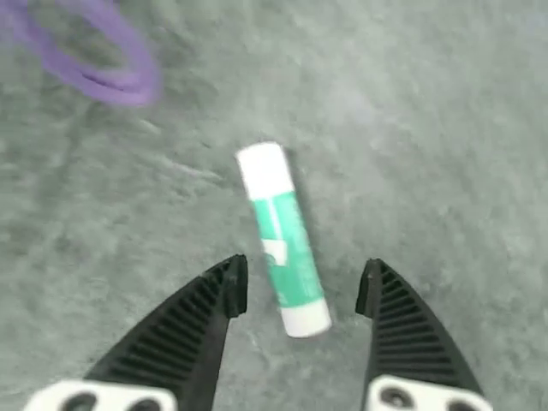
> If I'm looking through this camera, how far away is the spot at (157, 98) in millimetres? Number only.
180
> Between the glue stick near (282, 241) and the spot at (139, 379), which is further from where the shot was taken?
glue stick near (282, 241)
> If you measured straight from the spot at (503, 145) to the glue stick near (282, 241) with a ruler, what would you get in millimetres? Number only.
129
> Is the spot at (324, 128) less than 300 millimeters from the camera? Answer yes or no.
yes
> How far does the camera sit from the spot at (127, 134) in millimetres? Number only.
176
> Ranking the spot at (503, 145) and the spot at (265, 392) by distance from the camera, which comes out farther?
spot at (503, 145)
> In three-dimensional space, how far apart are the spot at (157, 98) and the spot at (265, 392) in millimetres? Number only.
143
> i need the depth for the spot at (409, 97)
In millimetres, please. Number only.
198
